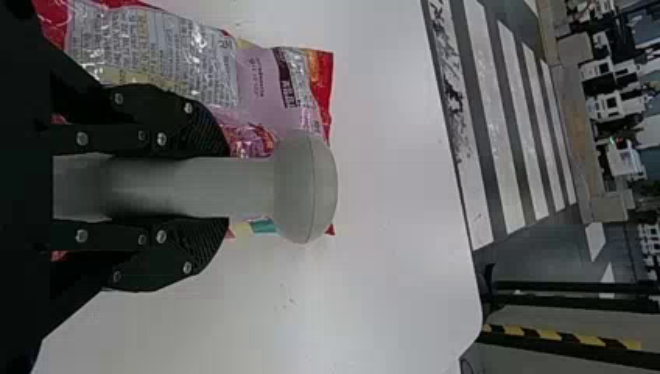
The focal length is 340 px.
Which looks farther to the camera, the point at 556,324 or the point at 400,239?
the point at 556,324

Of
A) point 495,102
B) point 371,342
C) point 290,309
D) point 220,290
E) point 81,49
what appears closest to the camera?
point 81,49

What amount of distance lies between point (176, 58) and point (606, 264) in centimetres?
824.9

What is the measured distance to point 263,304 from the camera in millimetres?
281

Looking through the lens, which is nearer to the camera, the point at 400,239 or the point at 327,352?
the point at 327,352

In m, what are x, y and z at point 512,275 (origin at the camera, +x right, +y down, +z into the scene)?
(1.477, 0.745, 2.796)

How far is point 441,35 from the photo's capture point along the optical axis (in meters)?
2.54

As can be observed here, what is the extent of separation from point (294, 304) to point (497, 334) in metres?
1.36

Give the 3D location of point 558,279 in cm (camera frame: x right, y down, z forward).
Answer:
(250.3, 105.9, 376.9)

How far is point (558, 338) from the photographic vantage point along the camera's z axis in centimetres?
184.2

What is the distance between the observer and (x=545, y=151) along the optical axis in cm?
433.9

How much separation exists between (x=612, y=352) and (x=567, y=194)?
4.50 metres

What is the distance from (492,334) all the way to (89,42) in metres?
1.58

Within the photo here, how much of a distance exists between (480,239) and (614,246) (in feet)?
24.53

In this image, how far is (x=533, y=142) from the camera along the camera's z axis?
394.0 centimetres

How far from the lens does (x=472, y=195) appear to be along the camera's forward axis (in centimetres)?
246.7

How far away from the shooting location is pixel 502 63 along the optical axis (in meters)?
3.57

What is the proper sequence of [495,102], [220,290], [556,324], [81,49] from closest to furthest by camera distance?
[81,49] < [220,290] < [556,324] < [495,102]

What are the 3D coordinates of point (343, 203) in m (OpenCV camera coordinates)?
(0.009, 0.019, 0.370)

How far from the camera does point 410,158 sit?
48.4 centimetres

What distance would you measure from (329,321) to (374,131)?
23.4 cm

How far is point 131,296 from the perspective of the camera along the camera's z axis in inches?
8.49
